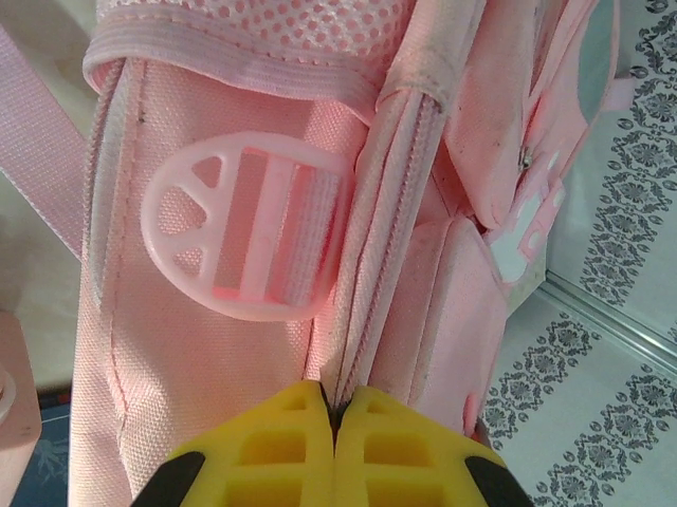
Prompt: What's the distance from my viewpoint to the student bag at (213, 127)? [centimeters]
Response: 8.4

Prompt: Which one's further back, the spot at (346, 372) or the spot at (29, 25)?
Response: spot at (29, 25)

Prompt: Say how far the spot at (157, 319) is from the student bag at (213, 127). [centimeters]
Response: 4.2

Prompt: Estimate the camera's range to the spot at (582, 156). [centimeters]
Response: 47.8

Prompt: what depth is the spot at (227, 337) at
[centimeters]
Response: 9.6

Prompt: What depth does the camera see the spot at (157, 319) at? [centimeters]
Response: 8.9

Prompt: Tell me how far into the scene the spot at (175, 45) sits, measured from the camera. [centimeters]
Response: 7.4

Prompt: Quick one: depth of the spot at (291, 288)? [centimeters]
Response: 8.5

